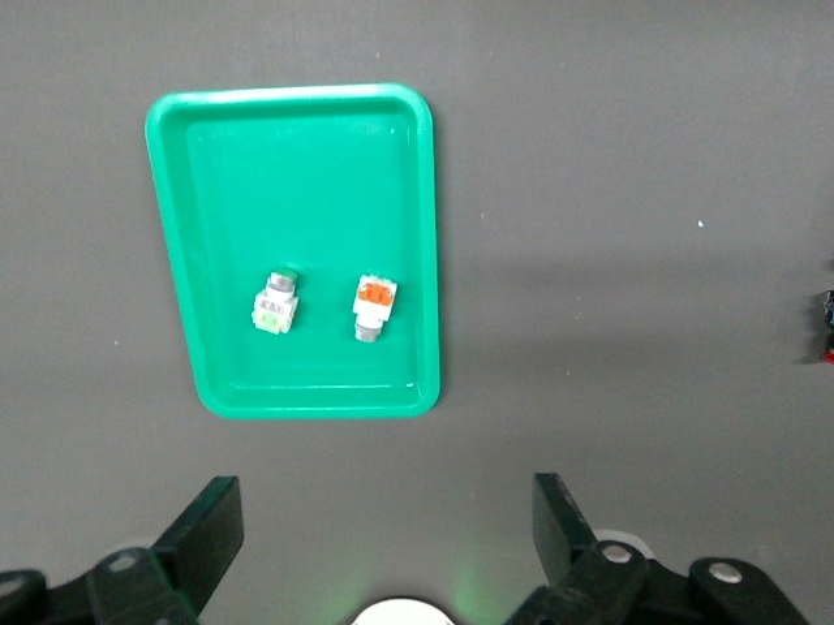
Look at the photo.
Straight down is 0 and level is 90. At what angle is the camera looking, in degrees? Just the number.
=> 19
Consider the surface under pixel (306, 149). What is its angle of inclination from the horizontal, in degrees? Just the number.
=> 0
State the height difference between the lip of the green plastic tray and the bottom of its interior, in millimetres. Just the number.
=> 28
